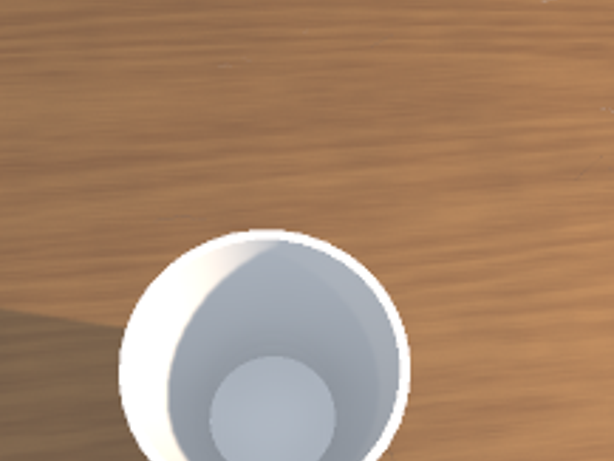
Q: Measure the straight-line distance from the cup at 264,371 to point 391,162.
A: around 4.6 inches
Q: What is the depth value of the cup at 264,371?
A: around 12.9 inches
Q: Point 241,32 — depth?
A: around 15.5 inches
